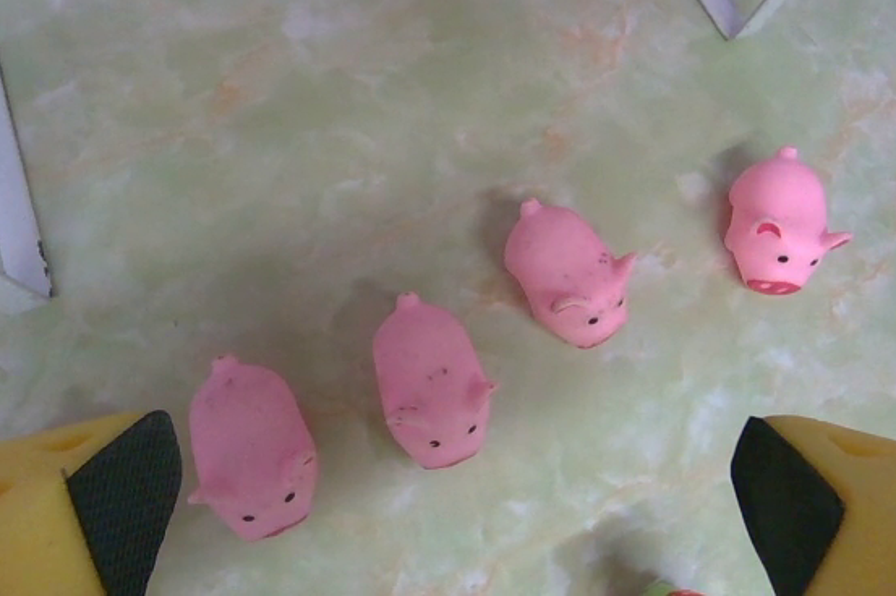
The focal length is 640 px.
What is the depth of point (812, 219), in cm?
21.3
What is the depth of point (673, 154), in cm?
24.5
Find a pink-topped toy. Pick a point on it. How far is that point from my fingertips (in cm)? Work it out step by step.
Where the fingertips would meet: at (457, 405), depth ~ 9.5 cm
Pink-topped toy: at (776, 238), depth ~ 20.9 cm
Forward = object depth - fingertip depth = 20.9 - 9.5 = 11.4 cm
Right of the fingertips ~ 10.6 cm
Down from the fingertips ~ -1.9 cm
Total distance = sqrt(forward**2 + right**2 + down**2) = sqrt(11.4**2 + 10.6**2 + (-1.9)**2) = 15.7 cm
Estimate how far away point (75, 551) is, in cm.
7.3
